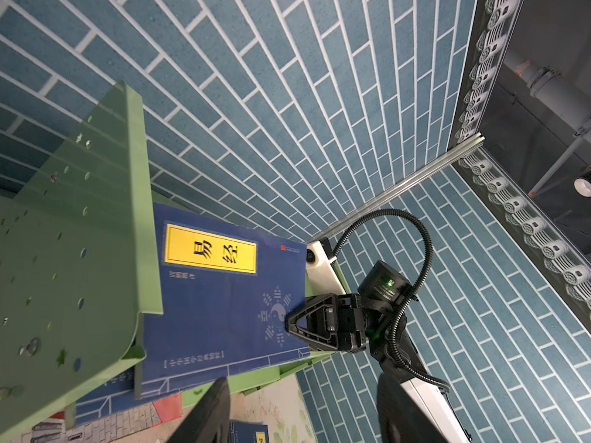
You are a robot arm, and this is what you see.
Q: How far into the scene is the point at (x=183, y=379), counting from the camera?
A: 0.177 m.
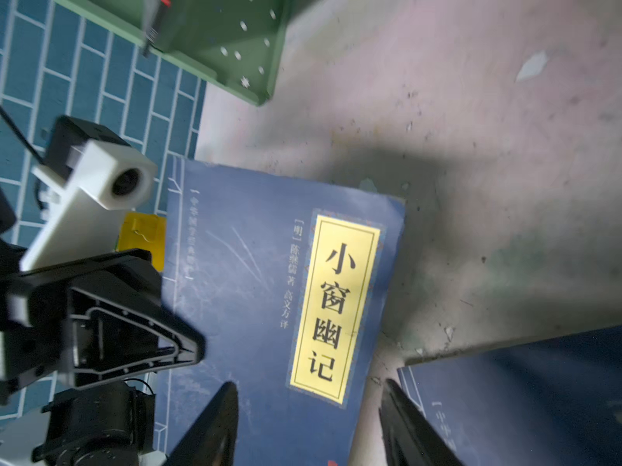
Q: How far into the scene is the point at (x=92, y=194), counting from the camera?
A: 0.132 m.
